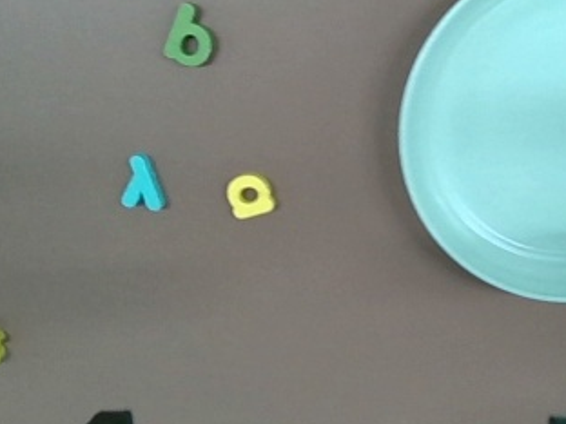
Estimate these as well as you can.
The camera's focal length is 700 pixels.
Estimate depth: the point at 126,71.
Approximately 41.9 cm
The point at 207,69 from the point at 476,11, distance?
Approximately 15.6 cm
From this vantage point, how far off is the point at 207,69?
Approximately 41.1 cm
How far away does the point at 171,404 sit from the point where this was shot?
Approximately 48.4 cm
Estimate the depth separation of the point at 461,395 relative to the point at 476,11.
Approximately 8.8 cm
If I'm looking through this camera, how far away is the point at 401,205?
Approximately 41.6 cm
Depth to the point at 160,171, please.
Approximately 43.5 cm
